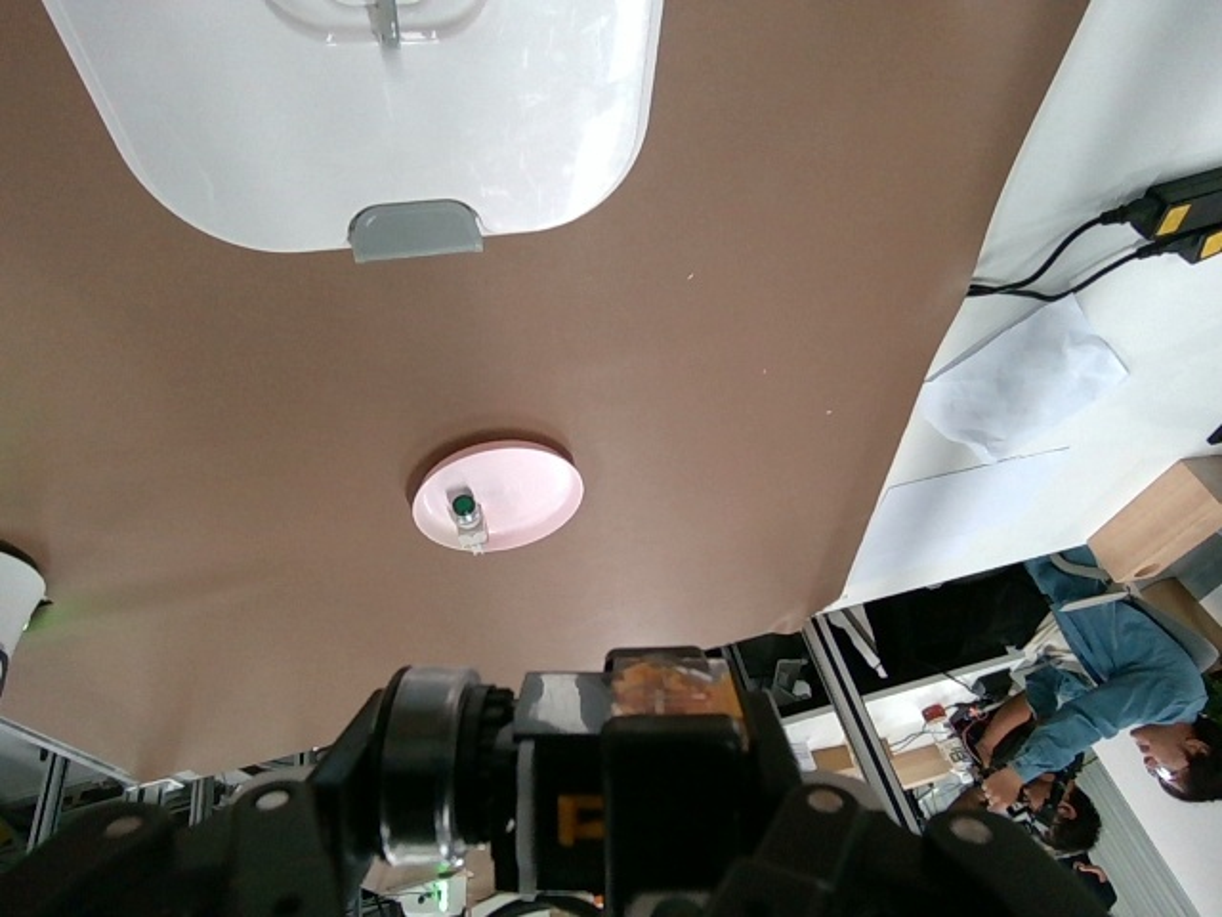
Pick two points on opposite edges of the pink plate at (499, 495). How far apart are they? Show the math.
Physical size ≈ 17.9 cm
Edge pixels: (415, 496), (581, 496)
Size in the image = 581 − 415 = 166 px
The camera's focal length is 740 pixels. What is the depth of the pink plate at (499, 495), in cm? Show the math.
Distance from the camera = focal length × physical size ÷ size in the image = 740 × 17.9 ÷ 166 = 79.8 cm
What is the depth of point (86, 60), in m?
0.28
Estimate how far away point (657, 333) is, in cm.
67.8
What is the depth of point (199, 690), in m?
0.99
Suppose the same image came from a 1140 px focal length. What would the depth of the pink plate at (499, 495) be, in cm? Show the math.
Distance from the camera = focal length × physical size ÷ size in the image = 1140 × 17.9 ÷ 166 = 122.9 cm
